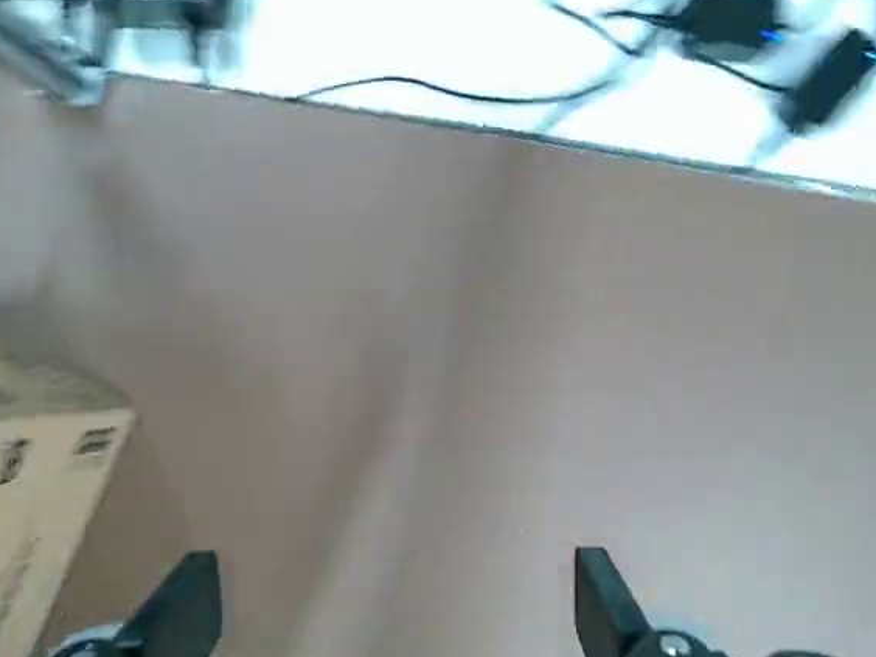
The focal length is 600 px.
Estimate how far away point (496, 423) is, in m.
0.573
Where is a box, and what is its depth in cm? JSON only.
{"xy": [31, 432], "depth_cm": 47.7}
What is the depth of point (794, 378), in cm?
55.2
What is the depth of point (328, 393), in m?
0.587
